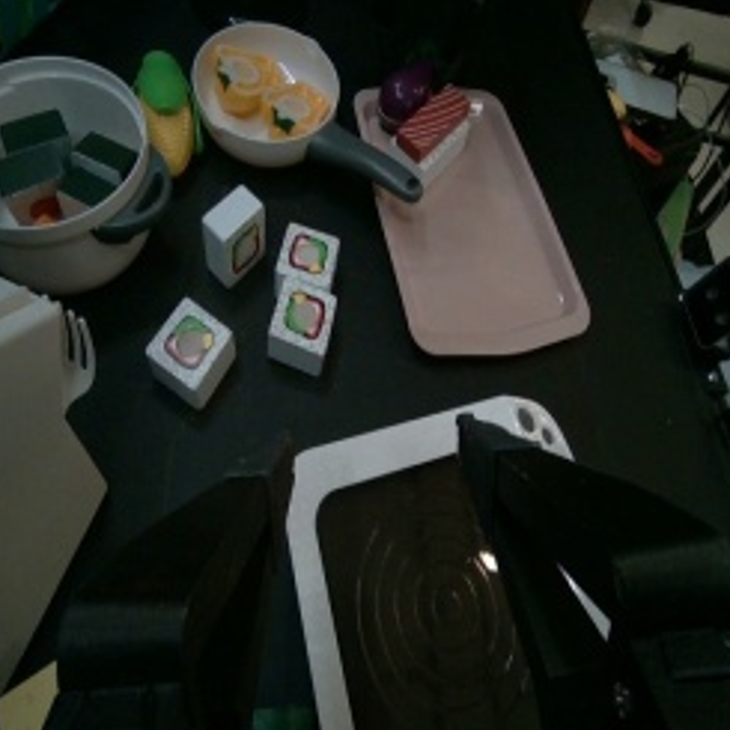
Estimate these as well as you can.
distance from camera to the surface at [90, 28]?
457 mm
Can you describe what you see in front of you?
I see a dark tabletop with toy kitchen items on it, including a white pot, a small pan with a grey handle, a pink tray and several toy foods such as sushi rolls and corn. My two dark gripper fingers reach in from the bottom, over a white-framed object with a dark surface. There is some clutter beyond the table's edge on the right.
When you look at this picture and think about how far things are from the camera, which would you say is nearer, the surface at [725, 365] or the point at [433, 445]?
The point at [433, 445]
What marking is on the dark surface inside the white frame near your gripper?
It is marked with concentric rings.
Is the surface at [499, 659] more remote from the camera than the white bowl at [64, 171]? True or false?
False
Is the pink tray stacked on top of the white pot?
No, the pink tray lies on the table, away from the pot.
